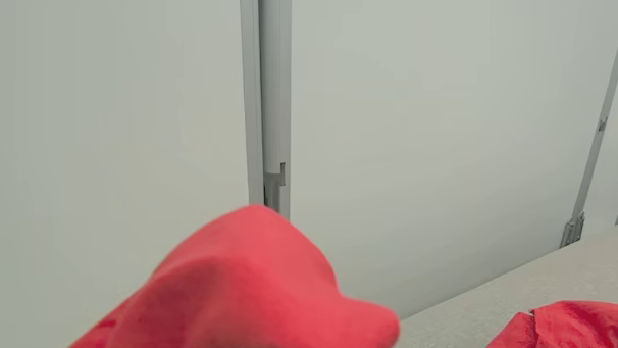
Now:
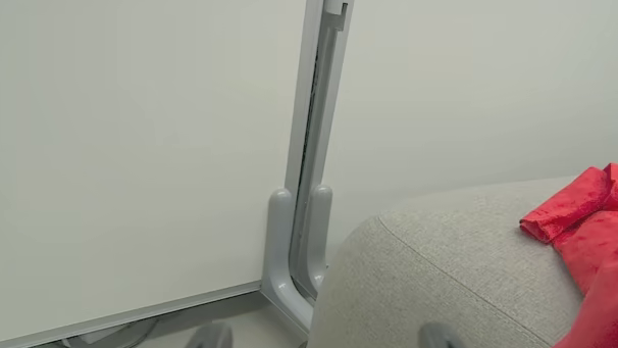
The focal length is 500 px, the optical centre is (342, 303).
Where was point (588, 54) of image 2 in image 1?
[515, 136]
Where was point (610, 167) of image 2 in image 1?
[534, 315]
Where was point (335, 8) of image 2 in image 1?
[274, 168]
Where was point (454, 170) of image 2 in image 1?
[411, 265]
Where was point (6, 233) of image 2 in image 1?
out of view
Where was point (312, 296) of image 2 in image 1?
out of view
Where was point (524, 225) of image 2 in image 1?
out of view
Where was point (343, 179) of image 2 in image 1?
hidden
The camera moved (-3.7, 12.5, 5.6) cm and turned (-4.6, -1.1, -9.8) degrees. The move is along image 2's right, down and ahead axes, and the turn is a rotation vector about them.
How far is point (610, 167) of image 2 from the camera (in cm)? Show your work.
Match in image 1: (534, 315)
Lens distortion: small
Without the rotation = (534, 315) rotated by (4.6, 1.1, 9.8) degrees = (543, 309)
Parallax in y = 309 - 167 = 142 px
Pixels from centre = 309 - 303 = 6 px
Depth = (focal length · move down - pixels from centre · move ahead) / parallax = (500 · 12.5 - 6 · 5.6) / 142 = (6250 - 33.6) / 142 = 6216.4 / 142 = 43.8 cm
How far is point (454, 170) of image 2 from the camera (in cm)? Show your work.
Match in image 1: (411, 265)
Lens distortion: small
Without the rotation = (411, 265) rotated by (4.6, 1.1, 9.8) degrees = (430, 238)
Parallax in y = 238 - 170 = 68 px
Pixels from centre = 238 - 303 = -65 px
Depth = (focal length · move down - pixels from centre · move ahead) / parallax = (500 · 12.5 - (-65) · 5.6) / 68 = (6250 - (-364)) / 68 = 6614 / 68 = 97.3 cm
